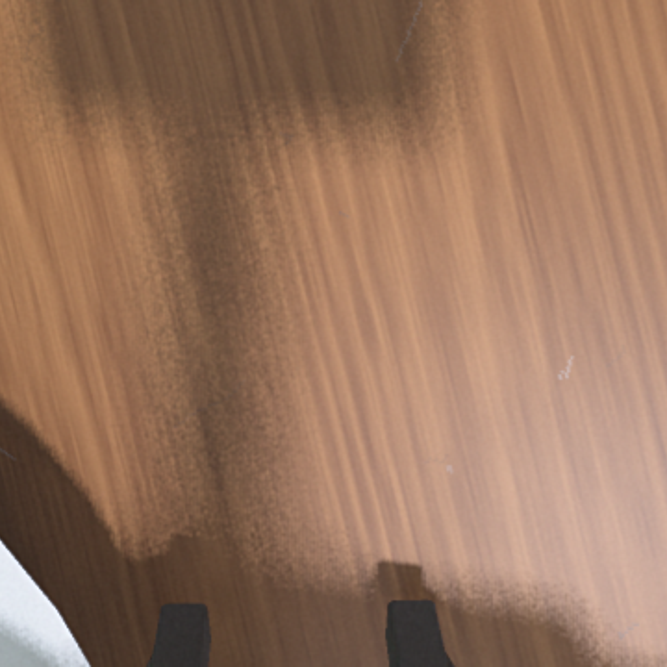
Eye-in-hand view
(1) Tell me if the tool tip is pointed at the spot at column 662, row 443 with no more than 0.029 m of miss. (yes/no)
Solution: no
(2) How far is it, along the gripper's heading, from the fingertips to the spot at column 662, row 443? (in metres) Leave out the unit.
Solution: 0.009
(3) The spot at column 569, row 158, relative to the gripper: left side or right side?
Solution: right
